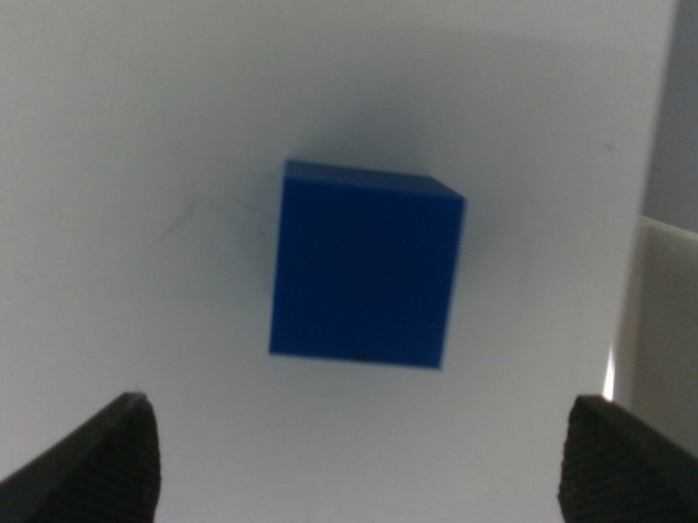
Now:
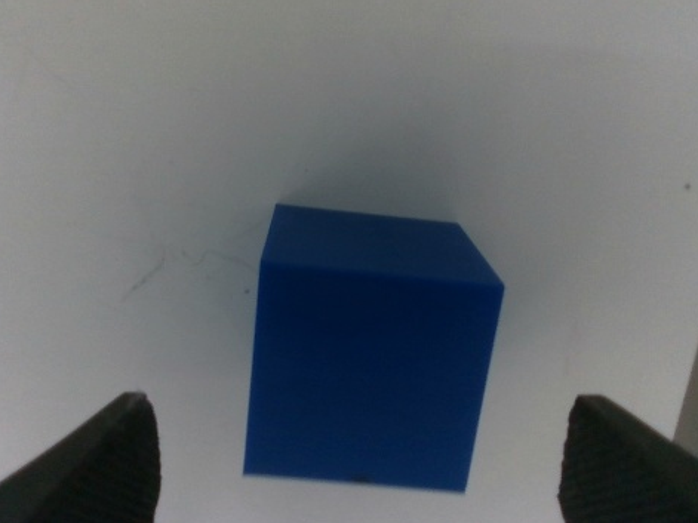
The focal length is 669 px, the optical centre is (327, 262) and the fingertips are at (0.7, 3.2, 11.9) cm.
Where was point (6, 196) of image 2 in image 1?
[65, 151]
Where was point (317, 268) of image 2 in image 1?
[328, 185]
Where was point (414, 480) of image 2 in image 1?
[402, 354]
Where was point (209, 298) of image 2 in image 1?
[232, 239]
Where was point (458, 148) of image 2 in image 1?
[429, 115]
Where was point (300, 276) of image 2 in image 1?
[315, 191]
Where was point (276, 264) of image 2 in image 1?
[297, 182]
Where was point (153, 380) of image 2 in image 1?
[186, 309]
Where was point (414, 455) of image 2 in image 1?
[402, 334]
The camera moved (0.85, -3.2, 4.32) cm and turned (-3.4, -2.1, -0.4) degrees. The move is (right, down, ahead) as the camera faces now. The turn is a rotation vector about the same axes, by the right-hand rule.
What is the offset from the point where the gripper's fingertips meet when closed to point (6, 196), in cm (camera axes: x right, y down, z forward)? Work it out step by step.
Same point in image 1: (65, 151)
Lens distortion: small
Corrected for the turn = (65, 151) rotated by (3.4, 2.1, 0.4) degrees = (91, 110)
Shift in y = 110 − 196 = -86 px
Pixels from centre = 110 − 262 = -152 px
Depth = (focal length × move down − pixels from centre × move ahead) ÷ shift = (669 × (-3.2) − (-152) × 4.32) ÷ (-86) = (-2140.8 − (-656.64)) ÷ (-86) = -1484.16 ÷ (-86) = 17.3 cm
Right of the camera = (x − centre x) × depth ÷ focal length = (6 − 327) × 17.3 ÷ 669 = -8.3 cm
Down from the camera = (y − centre y) × depth ÷ focal length = (196 − 262) × 17.3 ÷ 669 = -1.7 cm
Offset = (right, down, depth) − fingertips = (-8.3, -1.7, 17.3) − (0.7, 3.2, 11.9) = (-9.0, -4.9, 5.4) cm
Between the fingers? no
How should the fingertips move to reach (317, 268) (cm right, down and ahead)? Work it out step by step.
Same point in image 1: (328, 185)
Lens distortion: small
Corrected for the turn = (328, 185) rotated by (3.4, 2.1, 0.4) degrees = (353, 144)
Shift in y = 144 − 268 = -124 px
Pixels from centre = 144 − 262 = -118 px
Depth = (focal length × move down − pixels from centre × move ahead) ÷ shift = (669 × (-3.2) − (-118) × 4.32) ÷ (-124) = (-2140.8 − (-509.76)) ÷ (-124) = -1631.04 ÷ (-124) = 13.2 cm
Right of the camera = (x − centre x) × depth ÷ focal length = (317 − 327) × 13.2 ÷ 669 = -0.2 cm
Down from the camera = (y − centre y) × depth ÷ focal length = (268 − 262) × 13.2 ÷ 669 = 0.1 cm
Offset = (right, down, depth) − fingertips = (-0.2, 0.1, 13.2) − (0.7, 3.2, 11.9) = (-0.9, -3.1, 1.3) cm
Between the fingers? no
